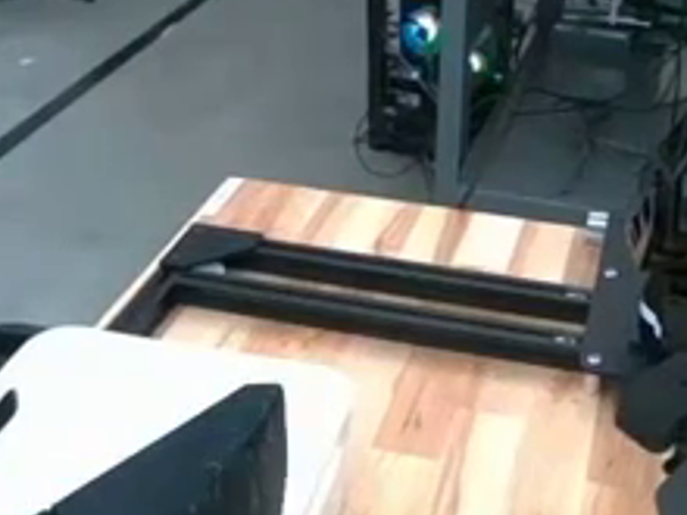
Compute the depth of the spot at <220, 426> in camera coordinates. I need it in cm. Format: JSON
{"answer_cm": 9.5}
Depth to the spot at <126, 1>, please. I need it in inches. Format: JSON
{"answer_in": 153.8}
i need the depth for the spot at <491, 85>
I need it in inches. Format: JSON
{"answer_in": 101.1}
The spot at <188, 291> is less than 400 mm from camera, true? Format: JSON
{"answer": false}
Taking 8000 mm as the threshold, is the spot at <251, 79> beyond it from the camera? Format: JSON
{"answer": false}
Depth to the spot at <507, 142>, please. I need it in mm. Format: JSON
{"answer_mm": 2470}
